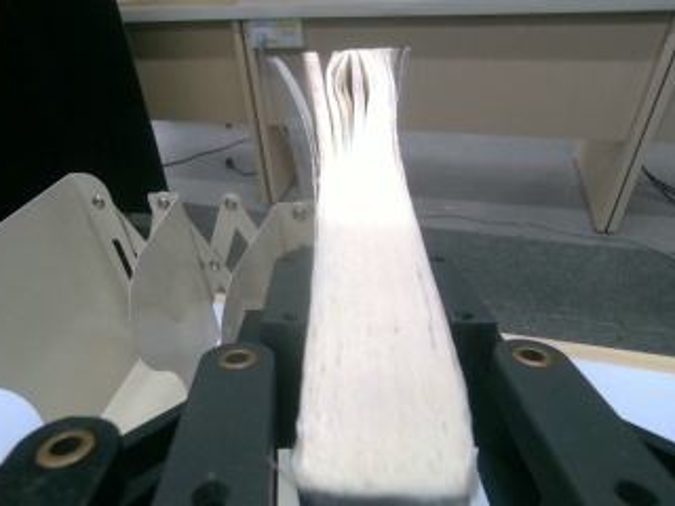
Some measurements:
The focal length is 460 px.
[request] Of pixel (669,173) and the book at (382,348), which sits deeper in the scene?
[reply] pixel (669,173)
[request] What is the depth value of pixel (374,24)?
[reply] 133 cm
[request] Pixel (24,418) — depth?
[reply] 35 cm
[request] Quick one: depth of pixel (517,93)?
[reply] 136 cm
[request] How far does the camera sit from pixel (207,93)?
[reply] 161 cm
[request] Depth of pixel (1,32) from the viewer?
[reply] 112 cm
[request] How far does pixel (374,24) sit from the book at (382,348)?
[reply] 143 cm
